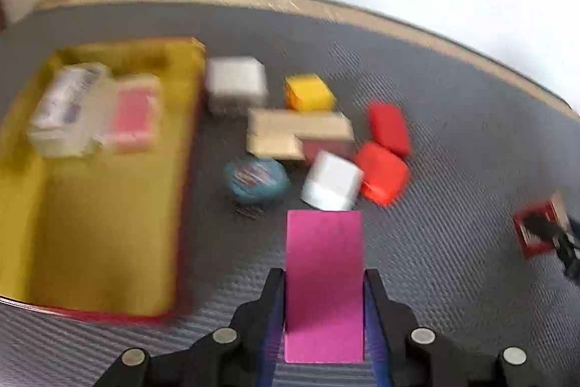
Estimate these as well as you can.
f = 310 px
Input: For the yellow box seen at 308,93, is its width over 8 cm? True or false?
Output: false
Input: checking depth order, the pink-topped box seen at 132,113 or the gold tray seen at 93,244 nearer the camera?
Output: the gold tray
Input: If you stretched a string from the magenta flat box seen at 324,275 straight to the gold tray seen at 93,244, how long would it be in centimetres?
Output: ~17.7 cm
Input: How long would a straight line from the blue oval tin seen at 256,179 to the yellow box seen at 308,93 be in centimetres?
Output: ~9.2 cm
